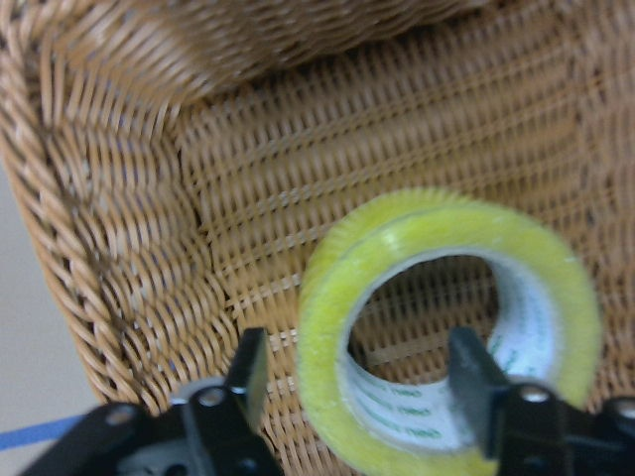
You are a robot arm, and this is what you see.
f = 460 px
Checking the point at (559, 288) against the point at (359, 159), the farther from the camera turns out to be the point at (359, 159).
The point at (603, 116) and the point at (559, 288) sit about 79 millimetres from each other.
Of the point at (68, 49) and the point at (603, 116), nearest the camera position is the point at (68, 49).
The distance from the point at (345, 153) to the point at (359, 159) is 6 millimetres.
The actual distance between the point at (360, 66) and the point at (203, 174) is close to 78 millimetres.
